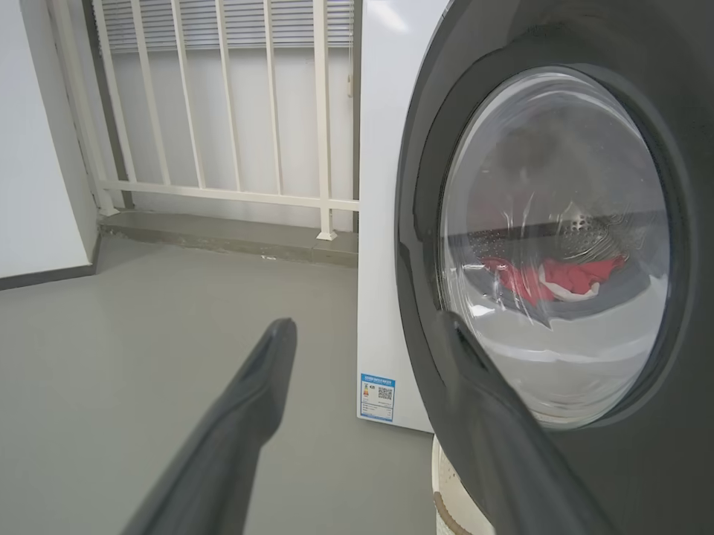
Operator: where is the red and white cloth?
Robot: it's inside the drum, behind the round clear door.
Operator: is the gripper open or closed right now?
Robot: it's open
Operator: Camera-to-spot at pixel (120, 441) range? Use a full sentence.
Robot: In this image, the depth of the spot at pixel (120, 441) is roughly 65.3 centimeters.
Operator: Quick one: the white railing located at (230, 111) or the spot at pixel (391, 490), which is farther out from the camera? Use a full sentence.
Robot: Of the spot at pixel (391, 490) and the white railing located at (230, 111), the one with the larger depth is the white railing located at (230, 111).
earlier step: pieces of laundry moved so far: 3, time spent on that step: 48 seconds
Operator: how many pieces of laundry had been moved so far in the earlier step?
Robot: 3 pieces
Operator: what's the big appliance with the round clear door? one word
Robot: washer
